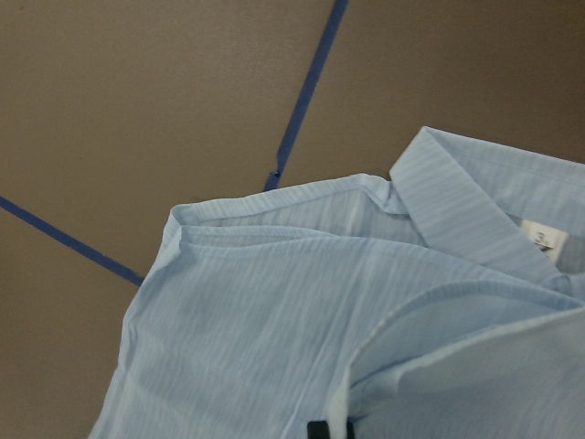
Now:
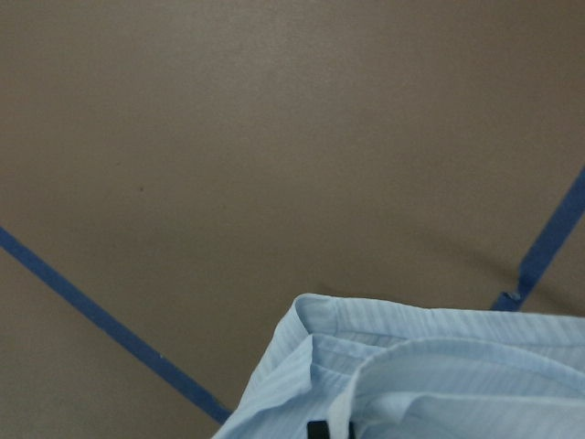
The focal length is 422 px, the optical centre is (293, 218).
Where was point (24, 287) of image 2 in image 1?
[24, 233]
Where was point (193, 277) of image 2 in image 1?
[115, 205]
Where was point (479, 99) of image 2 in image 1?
[250, 66]
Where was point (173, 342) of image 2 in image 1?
[109, 246]
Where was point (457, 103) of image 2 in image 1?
[239, 71]
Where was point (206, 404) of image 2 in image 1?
[131, 279]
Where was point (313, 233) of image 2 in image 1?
[175, 164]
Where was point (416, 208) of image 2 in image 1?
[225, 136]
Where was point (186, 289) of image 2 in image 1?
[113, 213]
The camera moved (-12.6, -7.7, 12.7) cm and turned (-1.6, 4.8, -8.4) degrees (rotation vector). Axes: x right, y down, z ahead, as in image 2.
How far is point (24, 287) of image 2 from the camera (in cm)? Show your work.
In image 1: (24, 233)
Lens distortion: small
Without the rotation = (24, 233) rotated by (1.6, -4.8, 8.4) degrees = (-27, 177)
Shift in y = 177 − 287 = -110 px
Pixels from centre = 177 − 218 = -41 px
Depth = (focal length × move down − pixels from centre × move ahead) / shift = (422 × (-7.7) − (-41) × 12.7) / (-110) = (-3249.4 − (-520.7)) / (-110) = -2728.7 / (-110) = 24.8 cm
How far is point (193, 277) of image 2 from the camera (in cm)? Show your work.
In image 1: (115, 205)
Lens distortion: small
Without the rotation = (115, 205) rotated by (1.6, -4.8, 8.4) degrees = (76, 163)
Shift in x = 76 − 193 = -117 px
Pixels from centre = 76 − 293 = -217 px
Depth = (focal length × move right − pixels from centre × move ahead) / shift = (422 × (-12.6) − (-217) × 12.7) / (-117) = (-5317.2 − (-2755.9)) / (-117) = -2561.3 / (-117) = 21.9 cm
